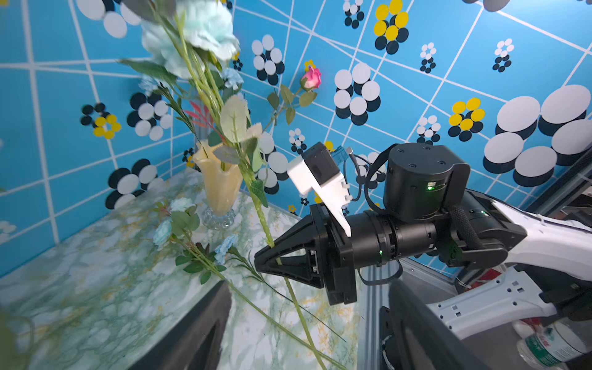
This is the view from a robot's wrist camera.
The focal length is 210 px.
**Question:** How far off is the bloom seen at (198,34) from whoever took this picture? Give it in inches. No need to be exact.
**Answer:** Roughly 6 inches

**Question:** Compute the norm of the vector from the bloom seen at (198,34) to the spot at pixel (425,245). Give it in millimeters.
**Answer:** Roughly 282 millimeters

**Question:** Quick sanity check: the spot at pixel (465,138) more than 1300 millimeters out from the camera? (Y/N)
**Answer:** N

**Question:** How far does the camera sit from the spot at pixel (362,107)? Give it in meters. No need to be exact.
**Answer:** Roughly 0.58 meters

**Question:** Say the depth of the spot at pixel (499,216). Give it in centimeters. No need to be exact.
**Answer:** Roughly 23 centimeters

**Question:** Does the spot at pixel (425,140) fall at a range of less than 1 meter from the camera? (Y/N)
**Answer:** Y

